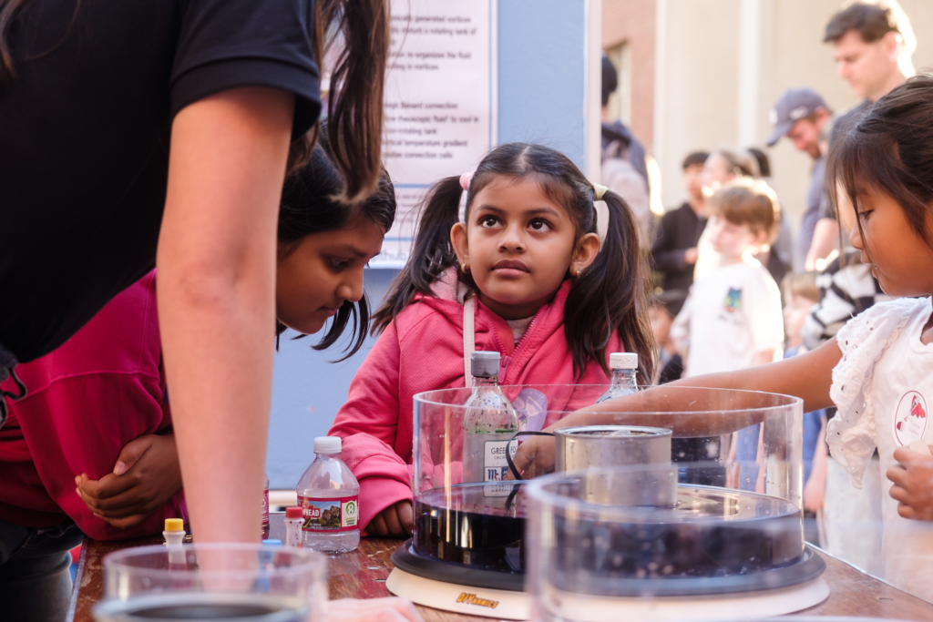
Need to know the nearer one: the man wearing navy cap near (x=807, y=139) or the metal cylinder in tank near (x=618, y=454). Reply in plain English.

Looking at the man wearing navy cap near (x=807, y=139) and the metal cylinder in tank near (x=618, y=454), the camera sits closer to the metal cylinder in tank.

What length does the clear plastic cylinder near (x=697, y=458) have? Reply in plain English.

The actual length of the clear plastic cylinder near (x=697, y=458) is close to 327 millimeters.

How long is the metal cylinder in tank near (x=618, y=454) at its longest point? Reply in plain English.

Lengthwise, the metal cylinder in tank near (x=618, y=454) comes in at around 98 millimeters.

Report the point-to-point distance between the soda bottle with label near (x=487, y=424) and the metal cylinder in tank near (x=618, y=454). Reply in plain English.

A string stretched from the soda bottle with label near (x=487, y=424) to the metal cylinder in tank near (x=618, y=454) would measure 175 millimeters.

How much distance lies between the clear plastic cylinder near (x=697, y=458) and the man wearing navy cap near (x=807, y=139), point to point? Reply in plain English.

From the clear plastic cylinder near (x=697, y=458) to the man wearing navy cap near (x=807, y=139) it is 3034 millimeters.

